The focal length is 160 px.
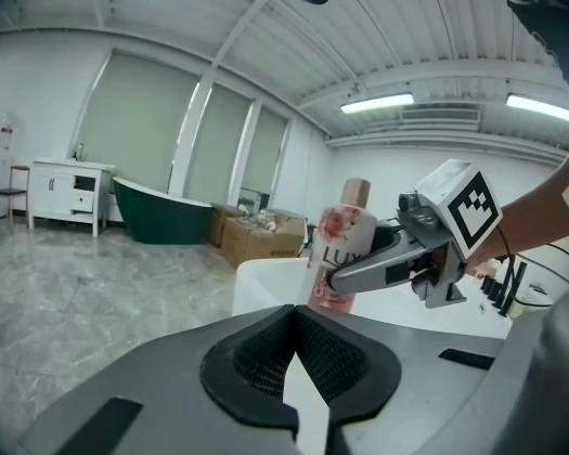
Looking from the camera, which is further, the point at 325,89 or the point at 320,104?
the point at 320,104

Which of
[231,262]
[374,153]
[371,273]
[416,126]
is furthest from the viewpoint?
[374,153]

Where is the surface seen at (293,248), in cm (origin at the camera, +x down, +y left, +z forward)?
(24.7, -10.1, 189.3)

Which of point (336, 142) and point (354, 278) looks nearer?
point (354, 278)

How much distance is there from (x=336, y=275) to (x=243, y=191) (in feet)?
9.491

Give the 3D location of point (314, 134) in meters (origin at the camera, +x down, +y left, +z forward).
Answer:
(-2.112, -0.679, 3.395)

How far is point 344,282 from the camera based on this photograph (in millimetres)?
151

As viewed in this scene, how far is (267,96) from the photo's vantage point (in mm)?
2532

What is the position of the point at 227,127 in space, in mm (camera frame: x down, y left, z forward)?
(-1658, 959, 2397)

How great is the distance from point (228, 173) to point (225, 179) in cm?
10.0

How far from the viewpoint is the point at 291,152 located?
3120mm

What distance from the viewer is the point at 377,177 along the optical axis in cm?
306.5

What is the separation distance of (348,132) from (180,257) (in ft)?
13.422

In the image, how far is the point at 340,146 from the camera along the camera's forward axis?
3.749 m

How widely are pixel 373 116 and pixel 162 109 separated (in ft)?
11.698

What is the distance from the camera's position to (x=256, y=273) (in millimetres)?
412

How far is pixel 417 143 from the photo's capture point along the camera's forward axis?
2356mm

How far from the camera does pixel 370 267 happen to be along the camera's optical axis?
0.140 m

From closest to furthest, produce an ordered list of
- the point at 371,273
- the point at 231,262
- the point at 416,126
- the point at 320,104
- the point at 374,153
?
the point at 371,273 → the point at 231,262 → the point at 416,126 → the point at 320,104 → the point at 374,153

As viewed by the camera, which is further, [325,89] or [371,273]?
[325,89]

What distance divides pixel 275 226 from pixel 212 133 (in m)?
1.907

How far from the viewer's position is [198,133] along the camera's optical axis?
216.5 centimetres

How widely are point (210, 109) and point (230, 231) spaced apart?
6.673 ft
